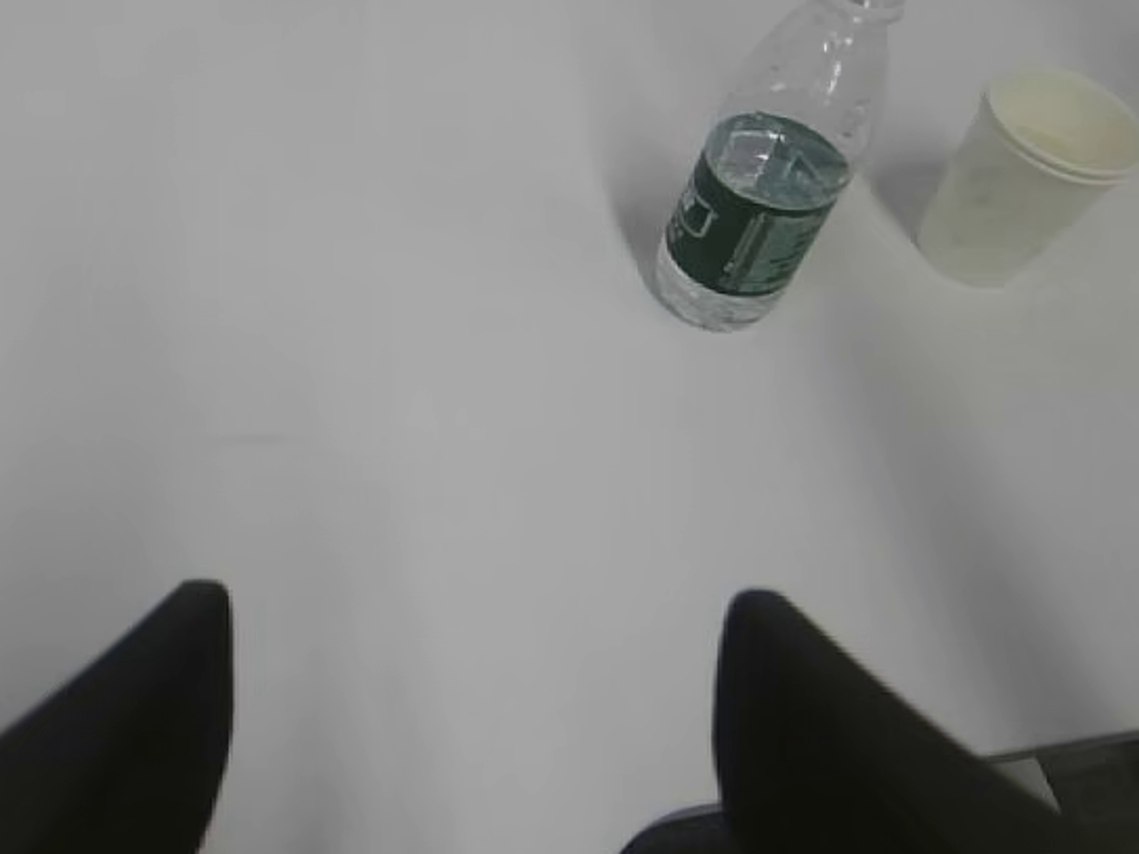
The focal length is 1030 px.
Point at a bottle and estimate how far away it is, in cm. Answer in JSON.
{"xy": [770, 152], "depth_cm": 38.6}
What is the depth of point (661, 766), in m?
0.334
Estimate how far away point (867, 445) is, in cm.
43.2
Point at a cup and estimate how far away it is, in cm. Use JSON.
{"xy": [1026, 175], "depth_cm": 44.7}
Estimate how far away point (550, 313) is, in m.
0.450
